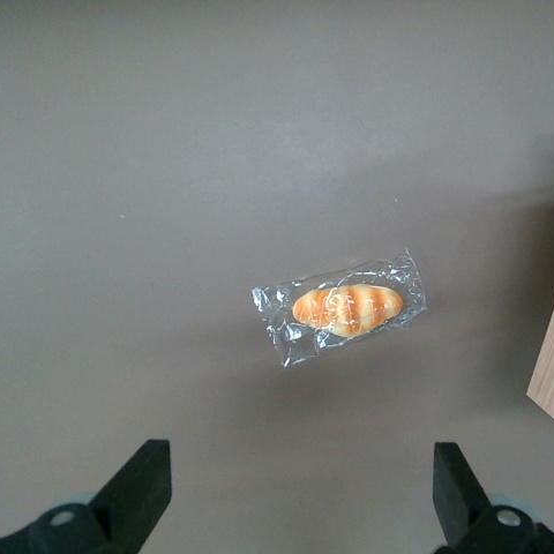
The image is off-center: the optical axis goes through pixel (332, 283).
With axes x forward, y left, z up, give the vector in inches that goes from the camera to the wrapped roll.
20.6, -0.7, -1.1
